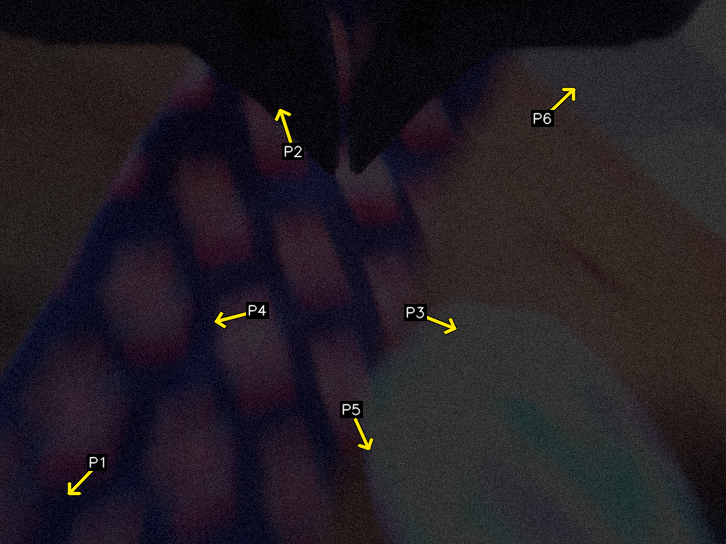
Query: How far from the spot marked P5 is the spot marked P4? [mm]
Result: Just about 56 mm.
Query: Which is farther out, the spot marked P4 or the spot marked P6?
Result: That would be the spot marked P6.
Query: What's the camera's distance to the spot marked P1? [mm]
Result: Approximately 129 mm.
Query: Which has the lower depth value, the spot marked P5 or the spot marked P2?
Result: The spot marked P2 sits closer.
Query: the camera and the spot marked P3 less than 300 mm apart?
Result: Yes.
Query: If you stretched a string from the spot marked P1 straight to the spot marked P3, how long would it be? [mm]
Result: I'd say 111 mm.
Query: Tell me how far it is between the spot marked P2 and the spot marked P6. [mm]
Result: Roughly 138 mm.
